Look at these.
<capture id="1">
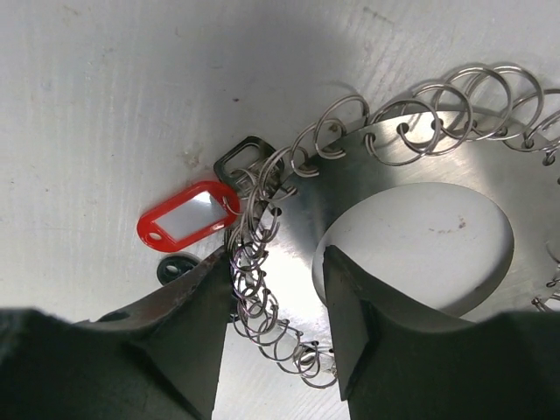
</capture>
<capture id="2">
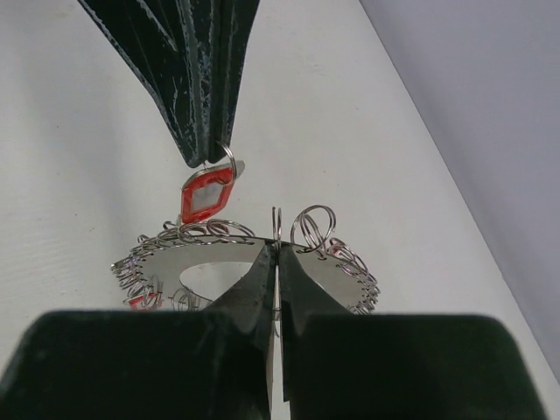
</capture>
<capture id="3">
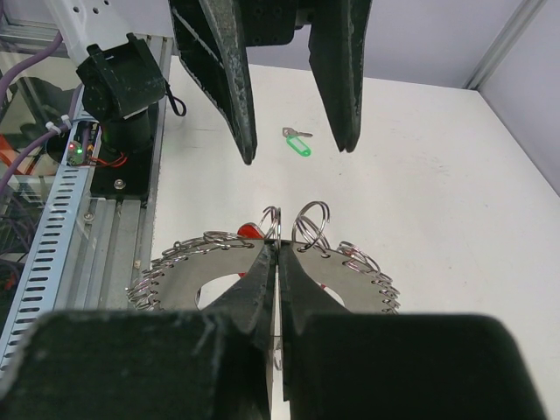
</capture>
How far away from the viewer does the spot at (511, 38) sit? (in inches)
29.3 inches

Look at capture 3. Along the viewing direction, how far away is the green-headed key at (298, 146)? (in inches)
22.1 inches

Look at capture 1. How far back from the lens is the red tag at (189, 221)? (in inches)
5.6 inches

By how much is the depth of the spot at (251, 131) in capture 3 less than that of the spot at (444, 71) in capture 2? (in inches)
20.0 inches

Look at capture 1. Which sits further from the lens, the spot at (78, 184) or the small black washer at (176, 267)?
The small black washer at (176, 267)

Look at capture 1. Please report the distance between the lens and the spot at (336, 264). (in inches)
4.7 inches

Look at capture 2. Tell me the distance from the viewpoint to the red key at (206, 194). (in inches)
5.4 inches

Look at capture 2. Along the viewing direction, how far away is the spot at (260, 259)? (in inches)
4.8 inches

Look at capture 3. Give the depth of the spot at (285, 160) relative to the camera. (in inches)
21.1 inches

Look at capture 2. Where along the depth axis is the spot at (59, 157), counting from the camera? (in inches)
12.4 inches

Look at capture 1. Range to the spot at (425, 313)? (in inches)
3.0 inches

